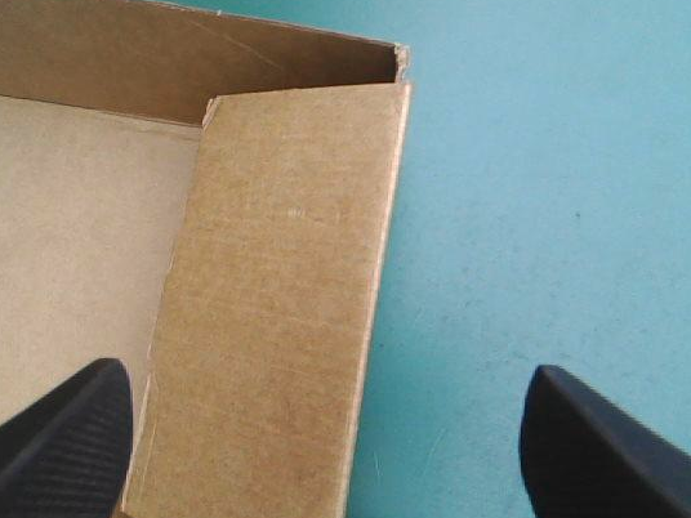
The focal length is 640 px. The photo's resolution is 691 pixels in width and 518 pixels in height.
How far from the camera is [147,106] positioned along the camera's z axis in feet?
1.053

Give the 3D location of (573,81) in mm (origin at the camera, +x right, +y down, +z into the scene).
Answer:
(117, -91, 332)

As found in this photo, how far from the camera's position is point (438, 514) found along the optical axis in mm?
305

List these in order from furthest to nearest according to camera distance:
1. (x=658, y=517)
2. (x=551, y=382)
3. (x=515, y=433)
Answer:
(x=515, y=433) > (x=551, y=382) > (x=658, y=517)

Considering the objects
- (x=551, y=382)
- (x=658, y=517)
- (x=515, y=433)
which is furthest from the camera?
(x=515, y=433)

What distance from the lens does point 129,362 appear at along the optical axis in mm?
320

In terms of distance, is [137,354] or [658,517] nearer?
[658,517]

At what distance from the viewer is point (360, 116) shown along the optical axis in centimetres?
21.1

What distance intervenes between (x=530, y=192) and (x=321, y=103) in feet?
0.476

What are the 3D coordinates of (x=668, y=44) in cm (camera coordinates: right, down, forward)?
(16.5, -11.0, 33.3)

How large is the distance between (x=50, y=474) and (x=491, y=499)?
0.836 ft

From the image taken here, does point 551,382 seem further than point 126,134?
No

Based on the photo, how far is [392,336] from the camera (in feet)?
1.040

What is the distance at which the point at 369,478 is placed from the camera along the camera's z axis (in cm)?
30.8

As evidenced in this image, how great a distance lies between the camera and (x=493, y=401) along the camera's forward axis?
0.310 meters

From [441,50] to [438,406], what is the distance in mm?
183

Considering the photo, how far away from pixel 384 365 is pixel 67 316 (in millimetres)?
164

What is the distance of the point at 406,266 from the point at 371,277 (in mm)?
129

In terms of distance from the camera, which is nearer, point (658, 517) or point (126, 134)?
point (658, 517)

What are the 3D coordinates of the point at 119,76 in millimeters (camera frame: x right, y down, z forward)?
(-105, -84, 290)

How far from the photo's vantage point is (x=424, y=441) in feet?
1.015

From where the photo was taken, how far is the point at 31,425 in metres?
0.091

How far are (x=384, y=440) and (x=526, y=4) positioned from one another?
9.31 inches
